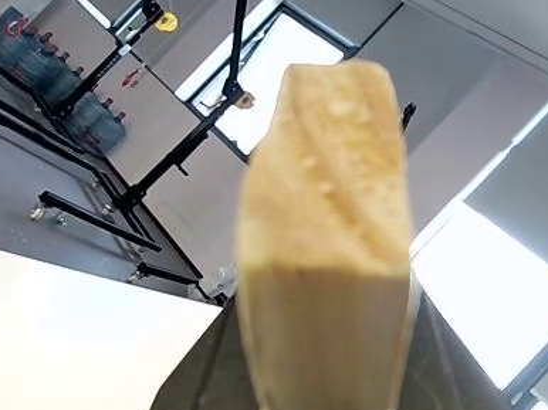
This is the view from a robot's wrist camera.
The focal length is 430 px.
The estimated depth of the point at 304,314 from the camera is 6 centimeters.
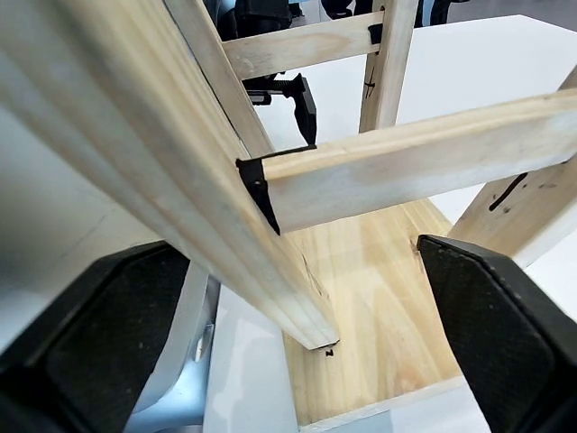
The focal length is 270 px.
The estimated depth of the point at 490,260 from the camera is 7 centimeters.
